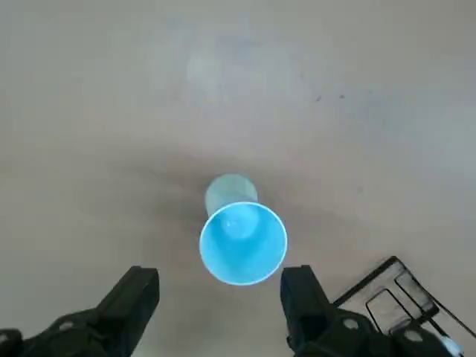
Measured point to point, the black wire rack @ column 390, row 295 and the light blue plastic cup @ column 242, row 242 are 0.29 metres apart.
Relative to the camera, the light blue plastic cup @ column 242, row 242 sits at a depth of 0.33 metres.
